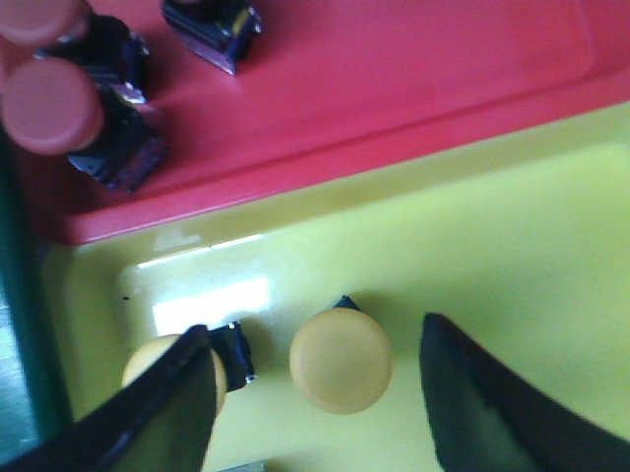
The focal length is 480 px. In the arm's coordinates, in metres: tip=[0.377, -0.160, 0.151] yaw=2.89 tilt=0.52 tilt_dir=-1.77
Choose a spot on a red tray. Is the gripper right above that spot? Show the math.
Red tray: at (350, 86)
Spot straight below the gripper: (327, 339)
Offset right in the picture ≈ 0.015 m
Offset up in the picture ≈ 0.128 m
Picture right, in the arm's axes = (cos(yaw), sin(yaw)) = (cos(2.89), sin(2.89)) = (-0.969, 0.249)
Picture up, in the arm's axes = (-sin(yaw), cos(yaw)) = (-0.249, -0.969)
Move = offset right * picture right + offset up * picture up = 0.015 * (-0.969, 0.249) + 0.128 * (-0.249, -0.969) = (-0.046, -0.120) m
New position = tip + move = (0.377, -0.160) + (-0.046, -0.120) = (0.331, -0.280) m
Length of the move = sqrt((-0.046)^2 + (-0.120)^2) = 0.129 m
Lined up (within 0.02 m)? 0.129 >= 0.02, so no
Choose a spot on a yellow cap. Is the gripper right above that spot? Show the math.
Yellow cap: at (340, 359)
Spot straight below the gripper: (327, 339)
Offset right in the picture ≈ 0.004 m
Offset up in the picture ≈ -0.006 m
Picture right, in the arm's axes = (cos(yaw), sin(yaw)) = (cos(2.89), sin(2.89)) = (-0.969, 0.249)
Picture up, in the arm's axes = (-sin(yaw), cos(yaw)) = (-0.249, -0.969)
Move = offset right * picture right + offset up * picture up = 0.004 * (-0.969, 0.249) + (-0.006) * (-0.249, -0.969) = (-0.002, 0.007) m
New position = tip + move = (0.377, -0.160) + (-0.002, 0.007) = (0.375, -0.153) m
Length of the move = sqrt((-0.002)^2 + 0.007^2) = 0.007 m
Lined up (within 0.02 m)? 0.007 < 0.02, so yes
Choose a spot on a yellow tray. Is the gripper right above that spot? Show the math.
Yellow tray: at (499, 233)
Spot straight below the gripper: (327, 339)
Offset right in the picture ≈ 0.088 m
Offset up in the picture ≈ 0.047 m
Picture right, in the arm's axes = (cos(yaw), sin(yaw)) = (cos(2.89), sin(2.89)) = (-0.969, 0.249)
Picture up, in the arm's axes = (-sin(yaw), cos(yaw)) = (-0.249, -0.969)
Move = offset right * picture right + offset up * picture up = 0.088 * (-0.969, 0.249) + 0.047 * (-0.249, -0.969) = (-0.097, -0.024) m
New position = tip + move = (0.377, -0.160) + (-0.097, -0.024) = (0.280, -0.184) m
Length of the move = sqrt((-0.097)^2 + (-0.024)^2) = 0.100 m
Lined up (within 0.02 m)? 0.100 >= 0.02, so no
